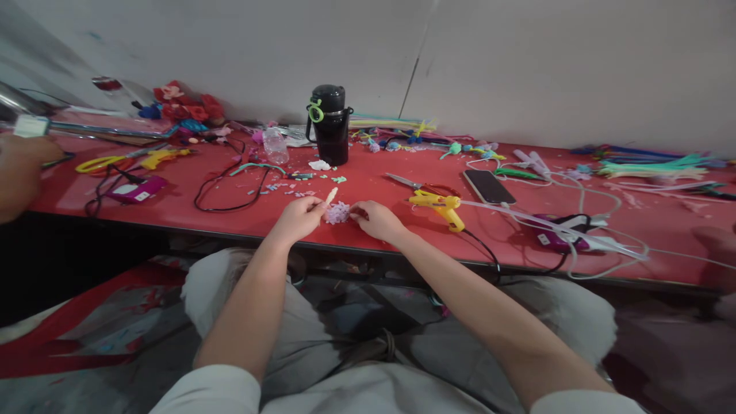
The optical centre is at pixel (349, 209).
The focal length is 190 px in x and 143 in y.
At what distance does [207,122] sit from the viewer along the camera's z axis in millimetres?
679

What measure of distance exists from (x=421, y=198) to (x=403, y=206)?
0.058m

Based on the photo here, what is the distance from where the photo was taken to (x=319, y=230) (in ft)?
1.300

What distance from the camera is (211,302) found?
0.903 ft

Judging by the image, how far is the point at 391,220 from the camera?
324mm

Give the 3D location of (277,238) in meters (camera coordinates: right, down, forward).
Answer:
(-0.104, 0.056, 0.267)

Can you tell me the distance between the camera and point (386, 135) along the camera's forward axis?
0.640m

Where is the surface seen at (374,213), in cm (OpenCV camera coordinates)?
(4.3, 1.1, 33.2)

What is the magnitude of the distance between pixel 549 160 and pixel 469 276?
2.287 feet

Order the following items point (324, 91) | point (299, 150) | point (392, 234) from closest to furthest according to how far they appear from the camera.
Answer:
point (392, 234) < point (324, 91) < point (299, 150)

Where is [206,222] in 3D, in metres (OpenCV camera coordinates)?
(-0.308, 0.036, 0.396)

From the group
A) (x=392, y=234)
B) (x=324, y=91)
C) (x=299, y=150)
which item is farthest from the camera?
(x=299, y=150)

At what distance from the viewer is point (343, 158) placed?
53.4 centimetres

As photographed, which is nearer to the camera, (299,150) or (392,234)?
(392,234)

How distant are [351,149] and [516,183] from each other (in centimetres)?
50.2

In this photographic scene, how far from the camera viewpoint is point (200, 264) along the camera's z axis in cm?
31.5

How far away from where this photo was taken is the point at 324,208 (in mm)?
335

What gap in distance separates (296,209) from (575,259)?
482 millimetres

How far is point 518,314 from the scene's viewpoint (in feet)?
0.741

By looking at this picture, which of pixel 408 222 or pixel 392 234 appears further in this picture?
pixel 408 222

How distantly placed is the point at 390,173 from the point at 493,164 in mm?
341

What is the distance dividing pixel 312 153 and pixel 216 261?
0.467 metres
